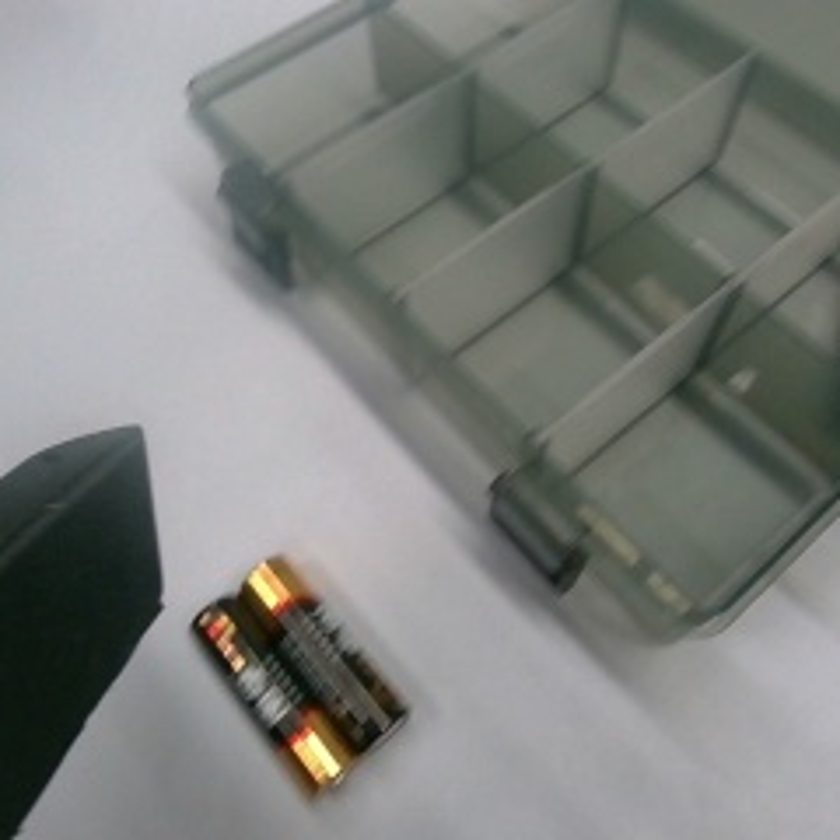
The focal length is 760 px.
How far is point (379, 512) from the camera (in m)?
0.200
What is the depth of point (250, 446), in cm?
21.0
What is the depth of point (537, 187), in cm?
22.0
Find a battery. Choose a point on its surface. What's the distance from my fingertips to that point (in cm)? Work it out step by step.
Where the fingertips would meet: pixel (510, 463), depth ≈ 11.2 cm
Battery: pixel (341, 677), depth ≈ 16.9 cm
Ahead = object depth − fingertip depth = 16.9 − 11.2 = 5.7 cm
Right of the fingertips ≈ -3.3 cm
Down from the fingertips ≈ 5.1 cm
Total distance = √(ahead² + right² + down²) = √(5.7² + (-3.3)² + 5.1²) = 8.3 cm
